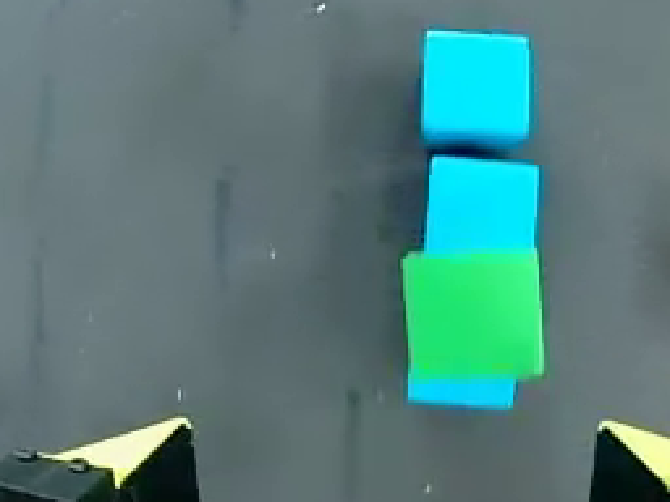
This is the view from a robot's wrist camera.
Question: Give your best guess for how wide the green cube located at column 475, row 301 is. (Unit: millimetres) Number only.
Answer: 30

Question: How far does the camera sit from the green cube located at column 475, row 301, in millimetres? Number only.
Answer: 121

